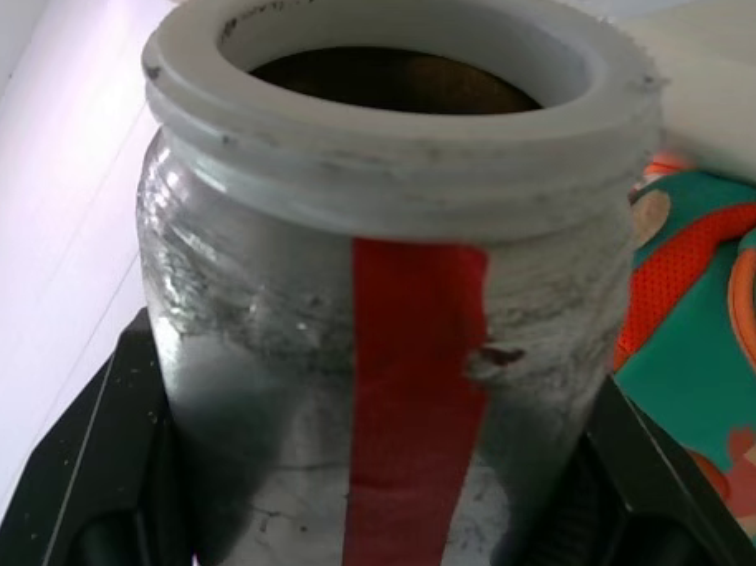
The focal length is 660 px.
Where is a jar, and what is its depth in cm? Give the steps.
Position in the image: (407, 485)
Opposite edges: (149, 309), (624, 309)
Apparent size = 624 - 149 = 475 px
Actual size ≈ 4.5 cm
Depth = focal length · actual size / apparent size = 660 · 4.5 / 475 = 6.3 cm
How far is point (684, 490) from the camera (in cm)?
6.0
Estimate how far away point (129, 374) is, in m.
0.070
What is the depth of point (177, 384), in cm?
6.4
